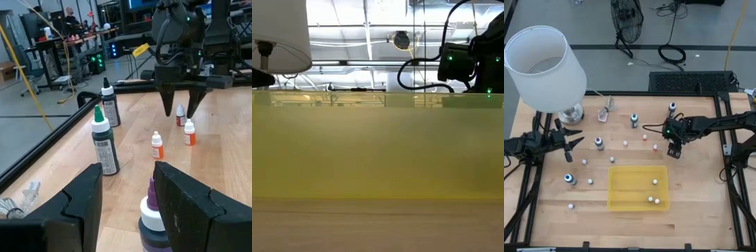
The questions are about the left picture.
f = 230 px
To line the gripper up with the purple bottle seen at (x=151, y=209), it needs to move 3.3 centimetres to the right.
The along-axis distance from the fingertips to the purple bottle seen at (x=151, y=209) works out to 7.9 centimetres.
